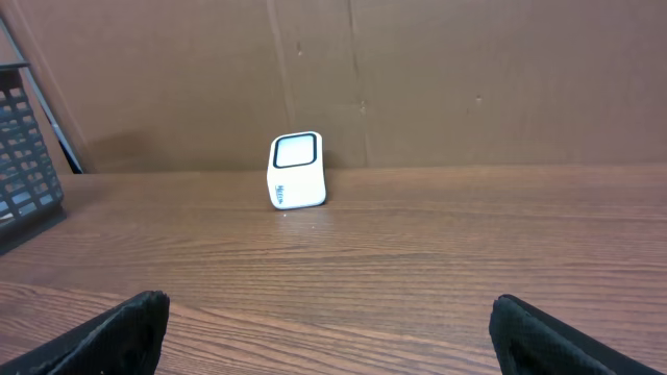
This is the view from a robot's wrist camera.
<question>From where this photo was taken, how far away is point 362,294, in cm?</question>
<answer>35.3 centimetres from the camera.</answer>
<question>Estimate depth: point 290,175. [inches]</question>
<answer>20.6 inches, roughly.</answer>
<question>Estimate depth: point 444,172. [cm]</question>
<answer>That's 58.3 centimetres.</answer>
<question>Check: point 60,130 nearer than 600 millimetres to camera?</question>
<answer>no</answer>
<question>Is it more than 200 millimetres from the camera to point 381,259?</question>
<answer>yes</answer>
